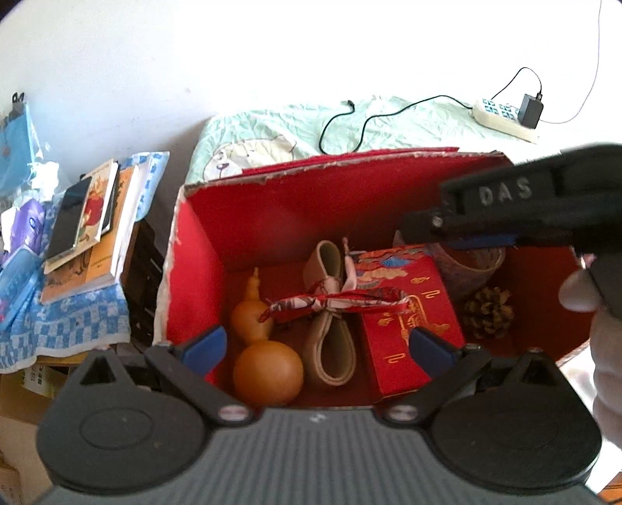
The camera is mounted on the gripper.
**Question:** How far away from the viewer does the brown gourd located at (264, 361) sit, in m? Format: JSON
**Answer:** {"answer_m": 0.206}

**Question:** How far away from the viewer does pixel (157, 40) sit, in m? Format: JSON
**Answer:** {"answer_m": 0.369}

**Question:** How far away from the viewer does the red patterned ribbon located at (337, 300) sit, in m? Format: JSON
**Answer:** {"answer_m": 0.232}

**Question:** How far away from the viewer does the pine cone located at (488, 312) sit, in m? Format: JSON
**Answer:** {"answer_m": 0.237}

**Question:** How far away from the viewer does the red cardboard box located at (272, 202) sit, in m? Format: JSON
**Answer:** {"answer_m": 0.237}

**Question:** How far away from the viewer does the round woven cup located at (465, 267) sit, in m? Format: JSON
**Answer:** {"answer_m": 0.240}

